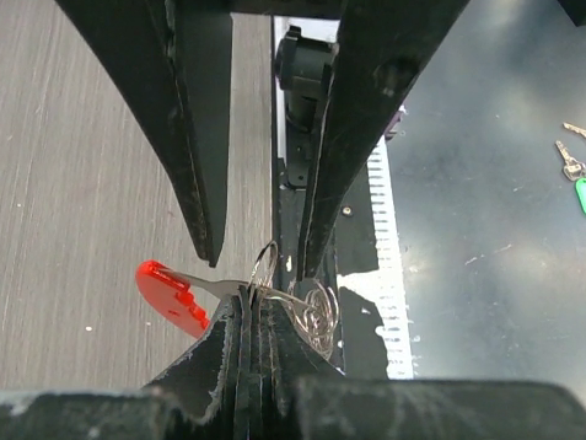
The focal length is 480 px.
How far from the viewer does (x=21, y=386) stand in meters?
0.453

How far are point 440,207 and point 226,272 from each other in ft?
0.821

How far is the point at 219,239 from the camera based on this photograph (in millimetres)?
157

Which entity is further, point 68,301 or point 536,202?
point 536,202

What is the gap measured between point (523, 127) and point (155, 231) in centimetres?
45.5

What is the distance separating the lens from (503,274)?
0.525 meters

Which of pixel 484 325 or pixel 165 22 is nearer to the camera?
pixel 165 22

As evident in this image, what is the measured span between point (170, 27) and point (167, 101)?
0.69 inches

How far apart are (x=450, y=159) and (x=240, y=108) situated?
25.9 centimetres

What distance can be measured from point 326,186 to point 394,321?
401mm

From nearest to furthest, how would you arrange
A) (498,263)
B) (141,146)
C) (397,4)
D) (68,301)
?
(397,4) → (68,301) → (498,263) → (141,146)

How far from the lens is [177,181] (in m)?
0.130

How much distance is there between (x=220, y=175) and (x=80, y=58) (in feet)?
1.873

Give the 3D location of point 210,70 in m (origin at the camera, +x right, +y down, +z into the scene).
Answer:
(-0.022, -0.040, 0.130)

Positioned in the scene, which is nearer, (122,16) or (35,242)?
(122,16)

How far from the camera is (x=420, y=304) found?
0.508 meters

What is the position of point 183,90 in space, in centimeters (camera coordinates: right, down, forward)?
(-2.5, -2.9, 10.8)

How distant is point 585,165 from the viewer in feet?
1.914

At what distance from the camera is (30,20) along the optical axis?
2.119 feet

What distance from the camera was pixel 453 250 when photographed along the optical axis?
53.5 cm

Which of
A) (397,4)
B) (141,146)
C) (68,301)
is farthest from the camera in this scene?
(141,146)

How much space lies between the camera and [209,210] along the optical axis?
14.0 centimetres

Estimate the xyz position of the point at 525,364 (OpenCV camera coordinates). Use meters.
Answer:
(0.231, 0.144, 0.487)
